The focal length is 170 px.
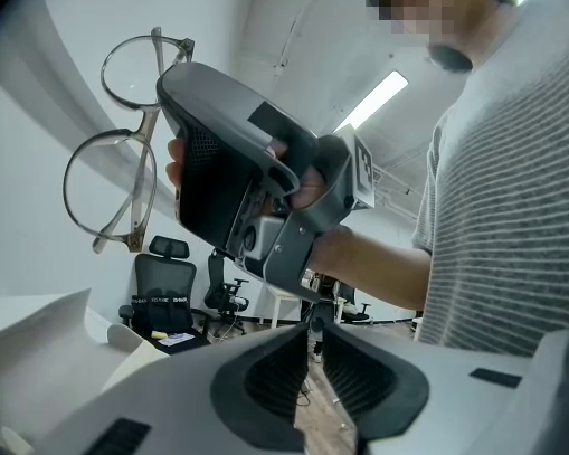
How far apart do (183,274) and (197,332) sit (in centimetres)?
51.5

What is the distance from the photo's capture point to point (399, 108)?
1654 mm

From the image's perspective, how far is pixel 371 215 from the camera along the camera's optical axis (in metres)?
3.463

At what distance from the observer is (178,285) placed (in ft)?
4.341

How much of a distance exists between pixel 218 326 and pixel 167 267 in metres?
1.394

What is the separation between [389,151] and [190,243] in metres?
3.500

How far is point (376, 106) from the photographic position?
1.403 m

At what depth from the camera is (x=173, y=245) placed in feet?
4.637

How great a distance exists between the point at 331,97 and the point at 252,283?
2.996 meters

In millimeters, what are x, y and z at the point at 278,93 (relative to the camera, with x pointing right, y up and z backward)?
(-132, 1791, -1960)

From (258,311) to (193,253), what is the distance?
1.422 meters

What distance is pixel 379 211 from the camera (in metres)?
3.522

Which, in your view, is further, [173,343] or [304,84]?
[304,84]

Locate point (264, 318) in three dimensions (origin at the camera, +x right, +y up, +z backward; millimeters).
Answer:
(-387, -1570, -2737)

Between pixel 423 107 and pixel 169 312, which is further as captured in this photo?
pixel 423 107

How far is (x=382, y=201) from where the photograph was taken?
3.177 m

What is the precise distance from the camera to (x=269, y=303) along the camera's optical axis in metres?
2.792

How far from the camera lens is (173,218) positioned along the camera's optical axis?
1.726 m

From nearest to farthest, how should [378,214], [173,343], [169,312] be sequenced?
1. [173,343]
2. [169,312]
3. [378,214]

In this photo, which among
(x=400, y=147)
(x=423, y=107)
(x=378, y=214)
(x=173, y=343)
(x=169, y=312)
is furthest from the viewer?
(x=378, y=214)

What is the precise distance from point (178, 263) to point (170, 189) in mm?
633

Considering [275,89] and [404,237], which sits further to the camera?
[404,237]

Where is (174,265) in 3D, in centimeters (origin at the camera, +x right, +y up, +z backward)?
(-97.2, -31.9, -137.6)
